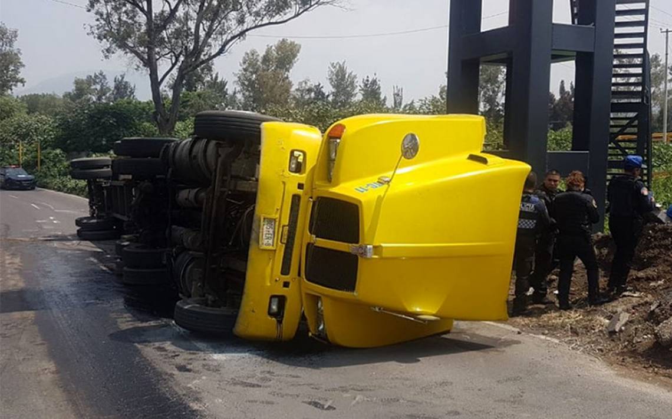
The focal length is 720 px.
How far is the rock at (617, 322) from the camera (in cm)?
712.7
